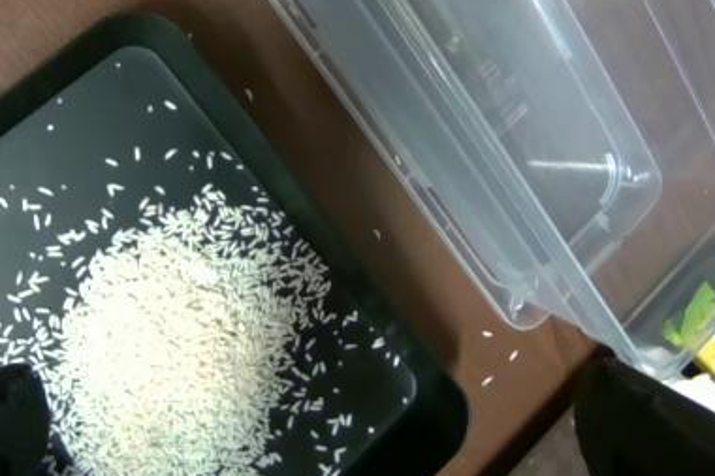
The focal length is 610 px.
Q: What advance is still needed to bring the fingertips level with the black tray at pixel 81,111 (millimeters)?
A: 195 mm.
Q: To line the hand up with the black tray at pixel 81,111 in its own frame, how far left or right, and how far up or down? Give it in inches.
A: Left by 4.0 in, down by 0.9 in.
